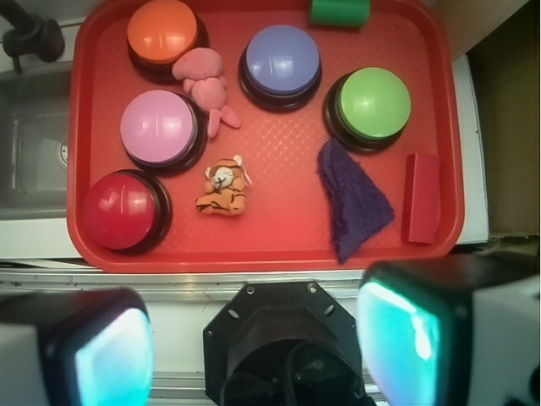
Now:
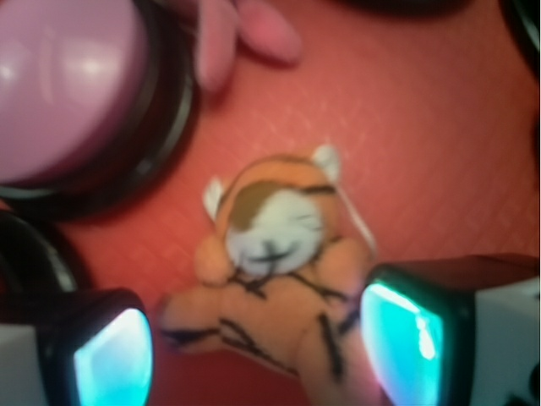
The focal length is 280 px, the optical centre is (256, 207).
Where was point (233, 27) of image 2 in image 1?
[219, 116]
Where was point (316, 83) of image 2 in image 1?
[246, 134]
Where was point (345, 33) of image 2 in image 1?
[257, 116]
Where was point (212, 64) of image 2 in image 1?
[212, 131]
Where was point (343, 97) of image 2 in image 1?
[254, 140]
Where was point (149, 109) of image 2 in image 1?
[194, 144]
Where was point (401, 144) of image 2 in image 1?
[271, 156]
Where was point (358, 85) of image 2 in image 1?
[259, 136]
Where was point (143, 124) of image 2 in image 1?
[192, 148]
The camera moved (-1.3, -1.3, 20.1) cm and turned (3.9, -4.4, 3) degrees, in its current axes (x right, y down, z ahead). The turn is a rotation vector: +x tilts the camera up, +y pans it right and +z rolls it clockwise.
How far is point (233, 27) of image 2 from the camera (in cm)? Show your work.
Same point in image 1: (219, 116)
Lens distortion: too large to triangulate
Depth by eye: about 8.3 cm
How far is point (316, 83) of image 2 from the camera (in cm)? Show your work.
Same point in image 1: (246, 134)
Lens distortion: small
With the camera's turn undone = (246, 134) rotated by (-3.9, 4.4, -3) degrees = (264, 154)
Disparity in y = 154 - 83 = 71 px
Pixels from centre = 154 - 207 = -53 px
Depth = (focal length * move down - pixels from centre * move ahead) / disparity = (280 * (-1.3) - (-53) * 20.1) / 71 = (-364 - (-1065.3)) / 71 = 701.3 / 71 = 9.9 cm
